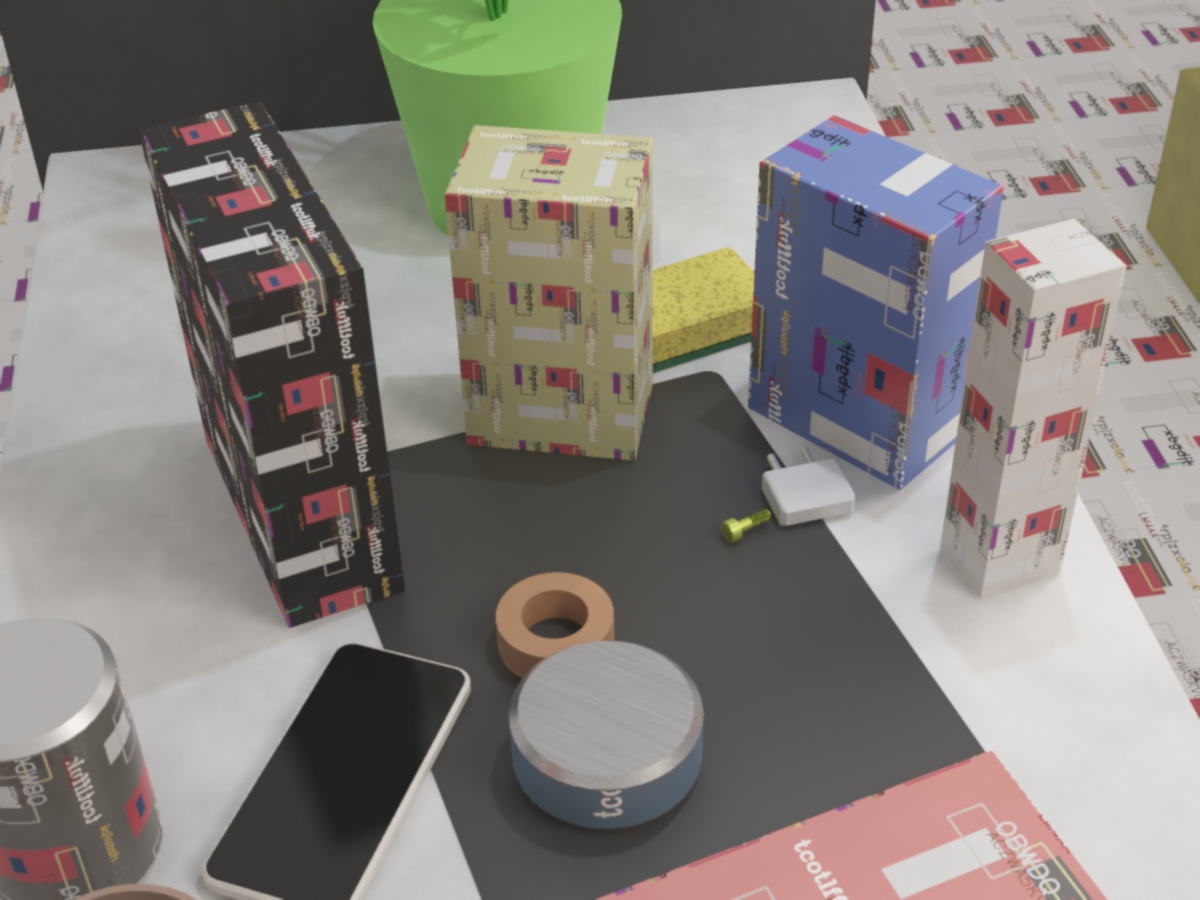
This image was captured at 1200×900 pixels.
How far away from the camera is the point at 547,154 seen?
0.876 m

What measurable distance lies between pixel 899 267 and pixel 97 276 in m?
0.514

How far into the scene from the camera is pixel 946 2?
295.6 cm

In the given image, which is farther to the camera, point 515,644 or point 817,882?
point 515,644

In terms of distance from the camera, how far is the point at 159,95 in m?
1.180

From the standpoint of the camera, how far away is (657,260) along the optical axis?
3.558 ft

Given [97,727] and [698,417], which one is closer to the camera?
[97,727]

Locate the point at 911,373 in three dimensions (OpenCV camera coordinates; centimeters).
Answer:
(15.4, -3.8, 87.2)

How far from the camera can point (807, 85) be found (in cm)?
124.7

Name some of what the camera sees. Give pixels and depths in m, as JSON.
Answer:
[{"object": "can", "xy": [606, 734], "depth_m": 0.756}]

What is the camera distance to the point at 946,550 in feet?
2.894

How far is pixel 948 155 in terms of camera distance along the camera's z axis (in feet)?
8.496

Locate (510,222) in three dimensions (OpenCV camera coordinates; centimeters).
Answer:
(-4.3, -11.1, 85.5)

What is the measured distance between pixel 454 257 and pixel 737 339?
0.686 ft

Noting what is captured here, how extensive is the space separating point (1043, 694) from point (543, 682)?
0.233 metres

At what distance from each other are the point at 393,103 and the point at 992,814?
0.680 metres

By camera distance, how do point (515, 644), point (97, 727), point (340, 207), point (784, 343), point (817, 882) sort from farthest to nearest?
point (340, 207) > point (784, 343) > point (515, 644) > point (817, 882) > point (97, 727)

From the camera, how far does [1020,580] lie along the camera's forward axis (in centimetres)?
86.4
